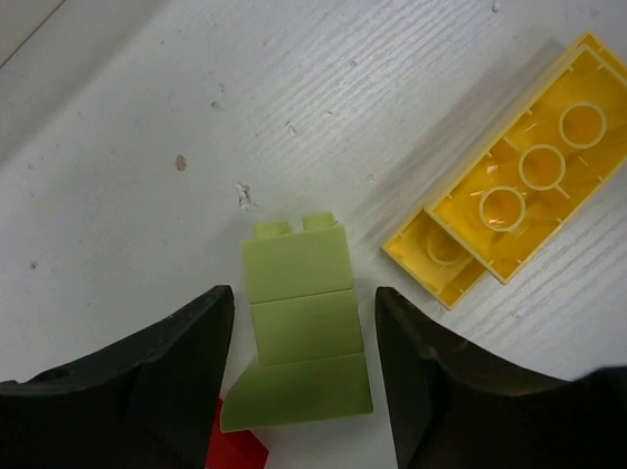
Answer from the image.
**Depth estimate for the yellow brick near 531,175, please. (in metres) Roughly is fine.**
around 0.12 metres

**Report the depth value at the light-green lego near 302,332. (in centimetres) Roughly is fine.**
around 13 centimetres

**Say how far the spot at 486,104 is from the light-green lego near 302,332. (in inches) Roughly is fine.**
around 4 inches

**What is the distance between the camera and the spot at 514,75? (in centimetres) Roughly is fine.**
around 15 centimetres

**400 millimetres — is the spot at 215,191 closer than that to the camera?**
yes

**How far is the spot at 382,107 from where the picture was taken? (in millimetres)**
around 154 millimetres

